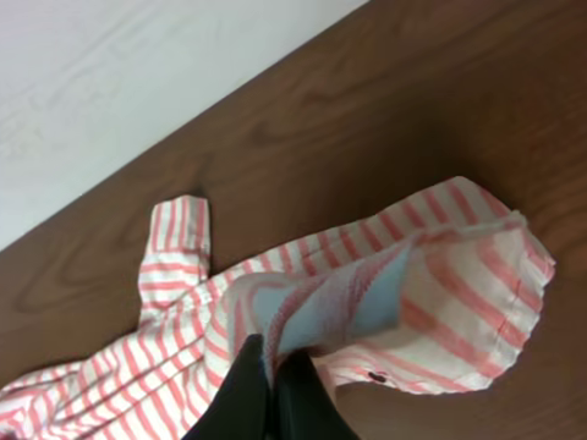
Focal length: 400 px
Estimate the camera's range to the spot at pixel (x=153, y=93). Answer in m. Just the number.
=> 0.460
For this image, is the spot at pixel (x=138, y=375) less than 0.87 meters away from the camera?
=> yes
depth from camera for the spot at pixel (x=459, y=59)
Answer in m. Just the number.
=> 0.396
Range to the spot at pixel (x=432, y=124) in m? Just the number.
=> 0.390
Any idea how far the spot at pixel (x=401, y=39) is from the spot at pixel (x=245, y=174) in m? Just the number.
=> 0.224
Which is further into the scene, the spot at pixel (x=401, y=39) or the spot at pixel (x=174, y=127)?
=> spot at pixel (x=174, y=127)
